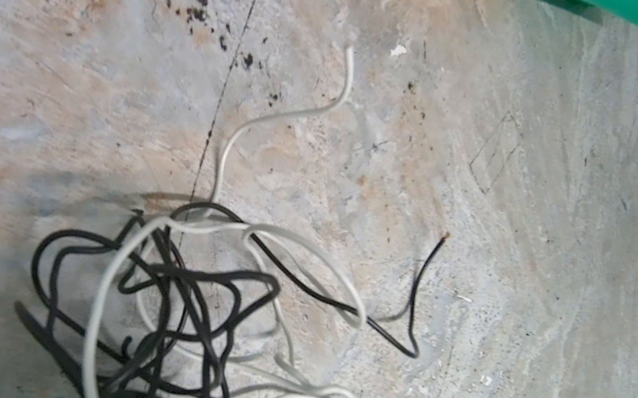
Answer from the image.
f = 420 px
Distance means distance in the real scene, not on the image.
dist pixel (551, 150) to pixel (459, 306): 13.3 cm
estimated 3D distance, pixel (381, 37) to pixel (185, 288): 14.5 cm
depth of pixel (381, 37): 21.4 cm
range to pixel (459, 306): 21.8 cm
